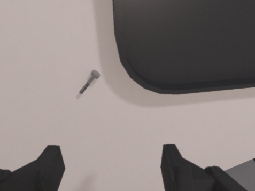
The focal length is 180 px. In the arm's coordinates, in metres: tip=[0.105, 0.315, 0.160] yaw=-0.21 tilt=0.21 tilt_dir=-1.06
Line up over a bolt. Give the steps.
Bolt: at (94, 75)
Spot straight below the gripper: (107, 95)
Offset right in the image ≈ -0.008 m
Offset up in the image ≈ 0.025 m
Image right, in the arm's axes = (cos(yaw), sin(yaw)) = (cos(-0.21), sin(-0.21)) = (0.978, -0.208)
Image up, in the arm's axes = (-sin(yaw), cos(yaw)) = (0.208, 0.978)
Move = offset right · image right + offset up · image up = -0.008 · (0.978, -0.208) + 0.025 · (0.208, 0.978) = (-0.003, 0.026) m
Target = tip + move = (0.105, 0.315) + (-0.003, 0.026) = (0.102, 0.341) m
Length of the move = √((-0.003)² + 0.026²) = 0.026 m
Lined up already (within 0.02 m)? 0.026 ≥ 0.02, so no
